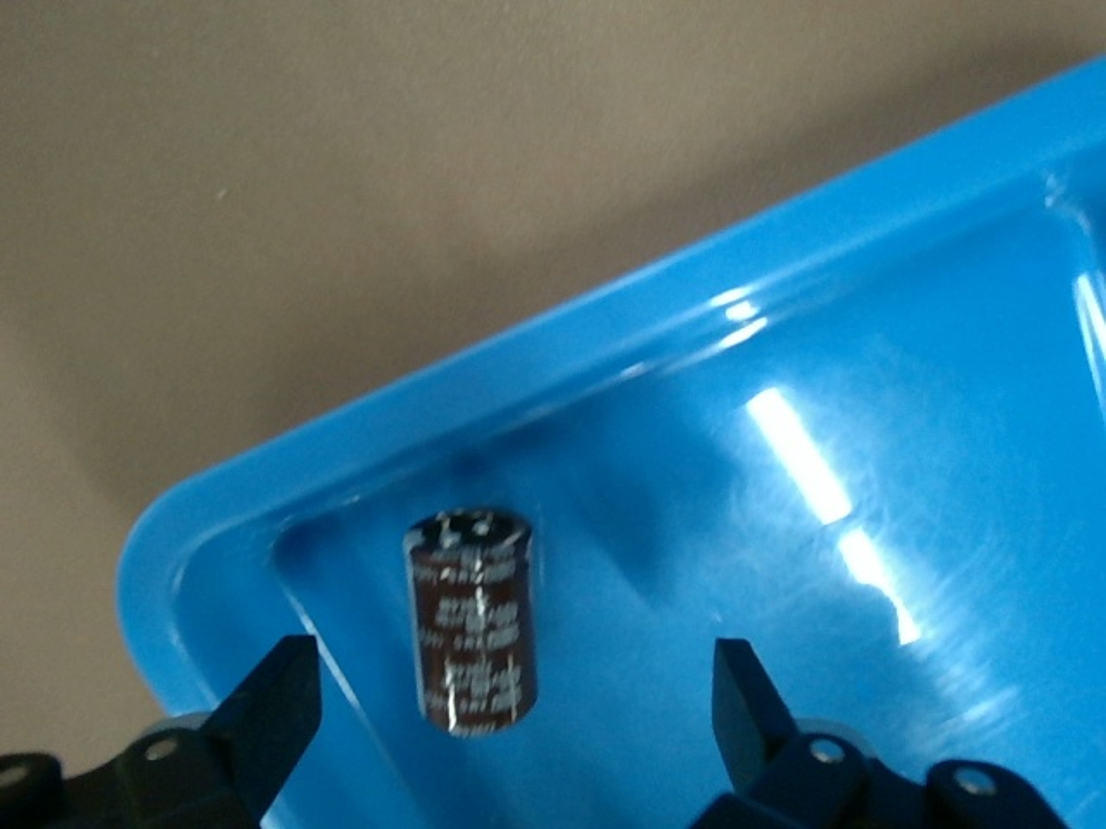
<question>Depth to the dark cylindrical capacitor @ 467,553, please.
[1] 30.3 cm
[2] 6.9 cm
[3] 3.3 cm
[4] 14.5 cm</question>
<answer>[4] 14.5 cm</answer>
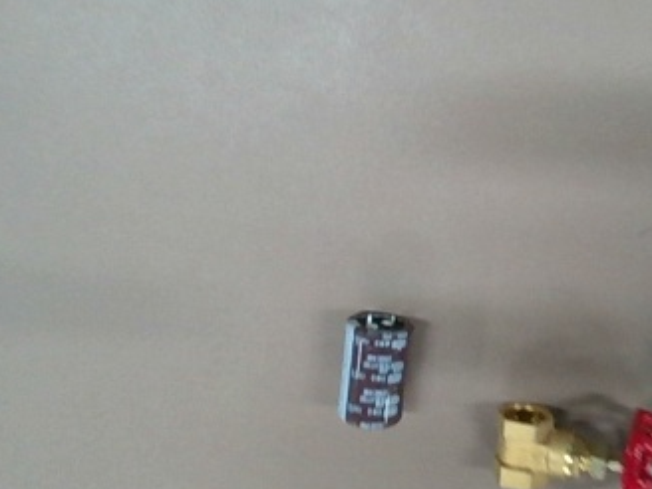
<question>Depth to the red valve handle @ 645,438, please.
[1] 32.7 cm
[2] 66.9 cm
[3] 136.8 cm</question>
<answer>[1] 32.7 cm</answer>
